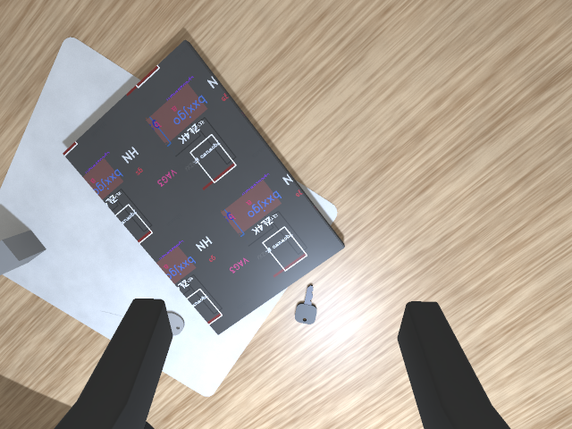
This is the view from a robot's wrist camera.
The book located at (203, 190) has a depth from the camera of 35.4 centimeters.
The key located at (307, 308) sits 38.1 centimeters from the camera.
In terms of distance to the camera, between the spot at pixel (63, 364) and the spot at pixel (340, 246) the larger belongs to the spot at pixel (63, 364).
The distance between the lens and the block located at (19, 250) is 36.6 centimeters.
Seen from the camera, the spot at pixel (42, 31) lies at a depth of 34.6 centimeters.
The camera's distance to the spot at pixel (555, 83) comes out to 31.9 centimeters.
